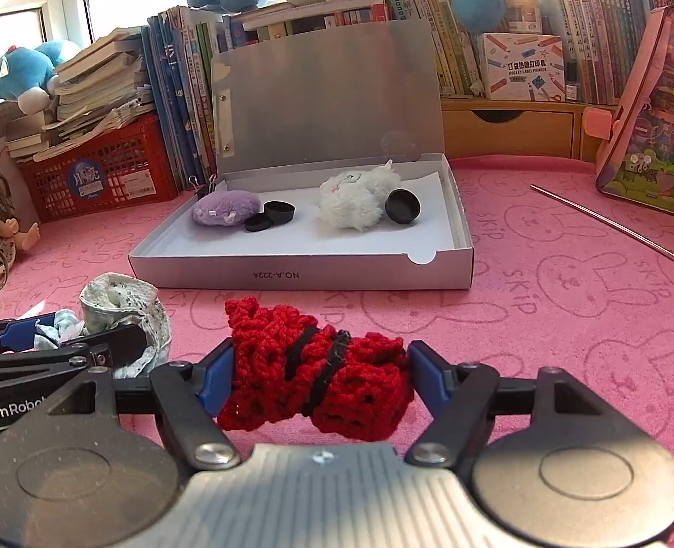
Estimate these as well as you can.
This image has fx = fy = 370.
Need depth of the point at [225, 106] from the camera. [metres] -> 0.470 m
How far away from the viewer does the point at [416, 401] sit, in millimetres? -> 185 mm
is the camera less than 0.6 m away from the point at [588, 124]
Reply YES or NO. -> YES
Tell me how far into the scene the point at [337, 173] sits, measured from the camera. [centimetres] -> 45.6 cm
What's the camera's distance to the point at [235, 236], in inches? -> 15.1 in
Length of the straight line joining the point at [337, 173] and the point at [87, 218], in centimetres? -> 46.7 cm
